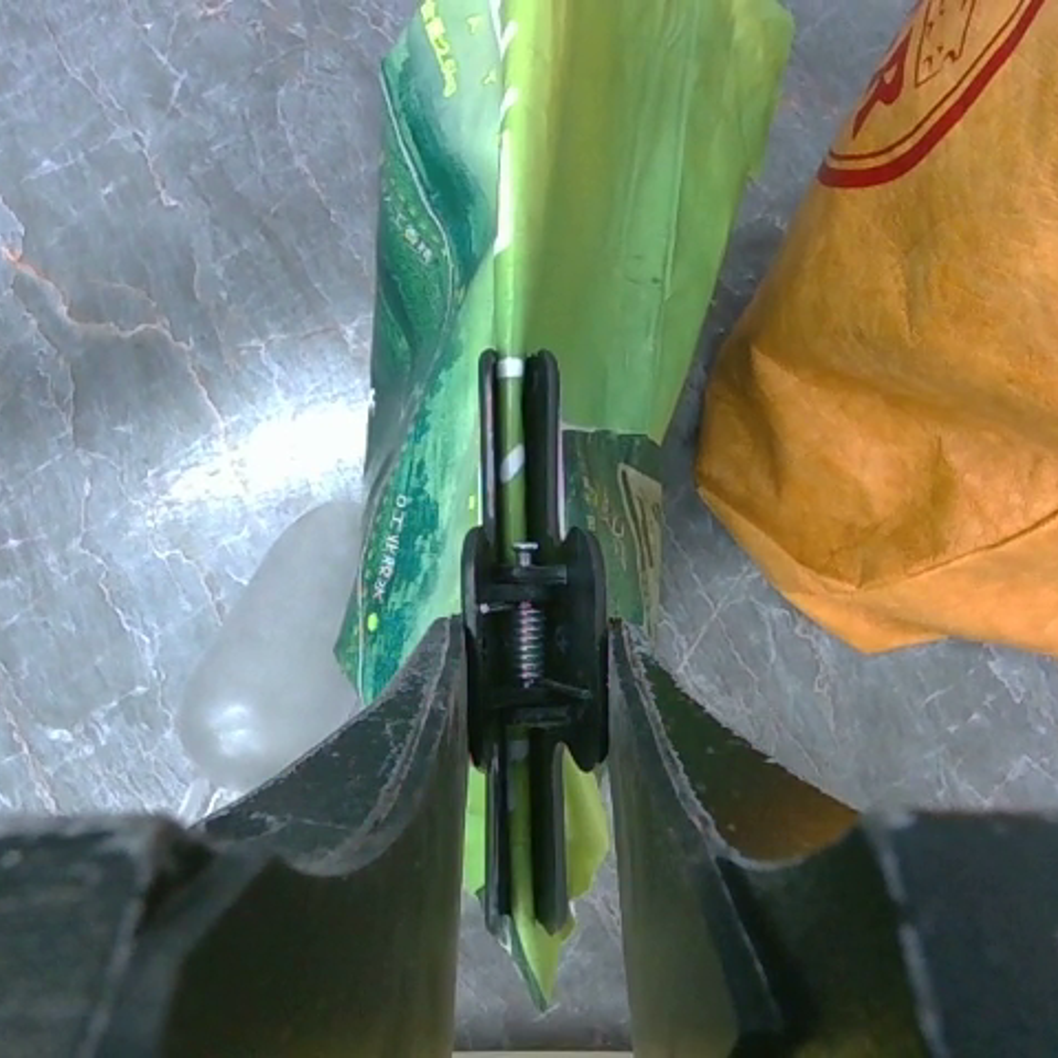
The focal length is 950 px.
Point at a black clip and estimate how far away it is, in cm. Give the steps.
Pixel: (534, 607)
Endpoints: (529, 357), (540, 921)
Size in the image = sqrt((540 - 529)^2 + (921 - 357)^2) = 564 px
Actual size: about 9.1 cm
Distance from the camera = focal length * actual size / size in the image = 950 * 9.1 / 564 = 15.3 cm
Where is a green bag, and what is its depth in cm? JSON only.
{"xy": [580, 109], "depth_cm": 17.4}
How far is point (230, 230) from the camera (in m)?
0.38
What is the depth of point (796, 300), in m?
0.29
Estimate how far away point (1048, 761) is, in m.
0.38
